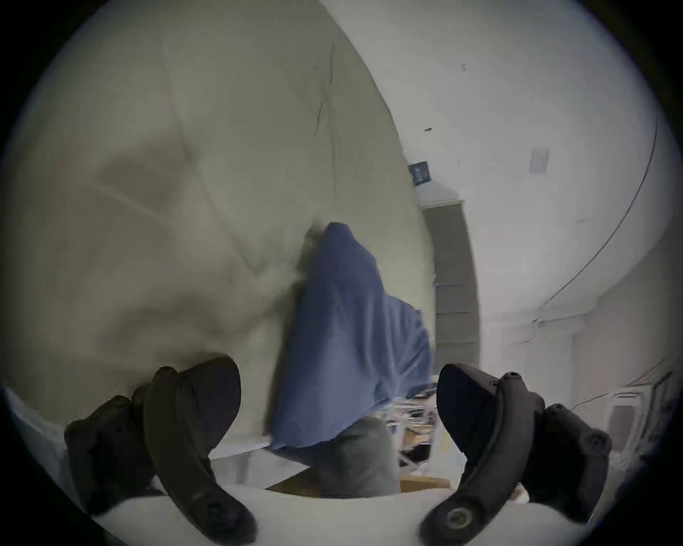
Say the depth of pixel (431, 240). In centimetres, please. Tell me briefly.
I'd say 120 centimeters.

Is pixel (444, 217) more distant from the camera than 70 centimeters?
Yes.

How far does pixel (429, 180) lie from the point of view of this shot? In centimetres, please. Tell me briefly.
120 centimeters, roughly.

What depth would a depth sensor at the camera report for pixel (473, 316)? In centimetres, please. Tell me briefly.
Close to 92 centimeters.

which is deeper pixel (408, 297) or pixel (425, 188)
Tell me briefly.
Probably pixel (425, 188).

